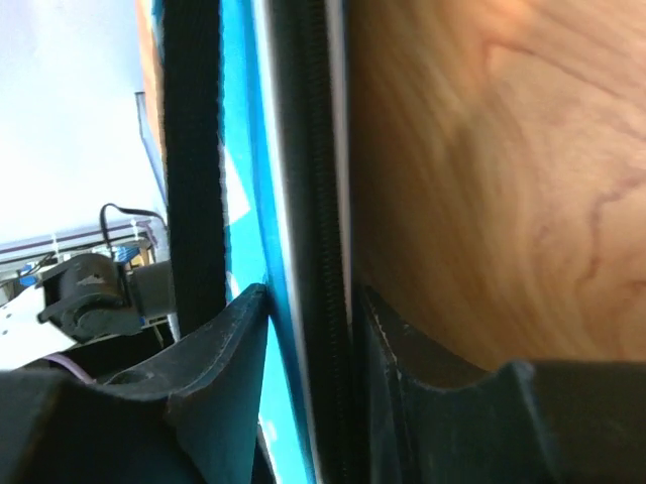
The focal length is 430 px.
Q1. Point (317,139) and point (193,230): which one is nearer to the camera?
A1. point (317,139)

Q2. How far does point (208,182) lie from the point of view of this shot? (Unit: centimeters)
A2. 13.2 cm

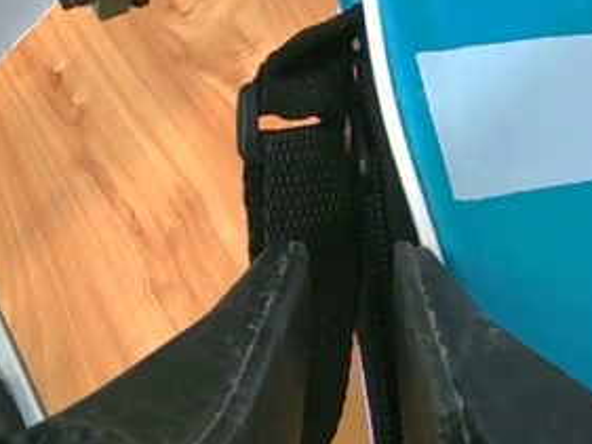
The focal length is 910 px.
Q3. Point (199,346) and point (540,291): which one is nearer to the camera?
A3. point (199,346)

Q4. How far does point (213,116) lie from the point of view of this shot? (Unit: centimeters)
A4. 42.1 cm

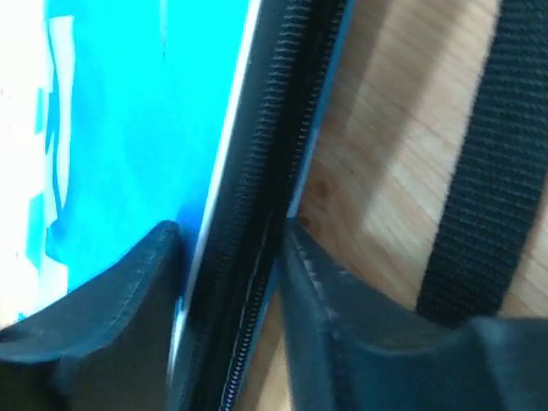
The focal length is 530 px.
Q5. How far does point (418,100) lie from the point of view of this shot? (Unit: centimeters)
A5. 12.4 cm

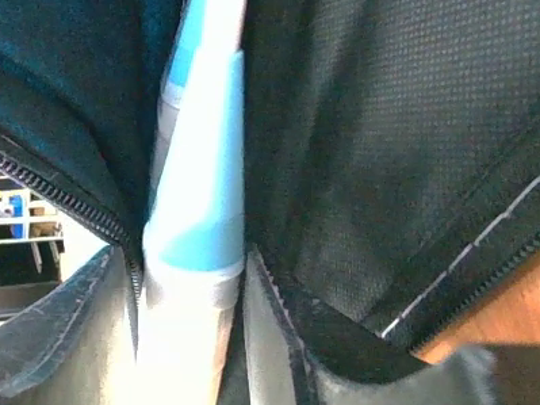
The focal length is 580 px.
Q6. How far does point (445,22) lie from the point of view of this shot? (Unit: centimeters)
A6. 10.7 cm

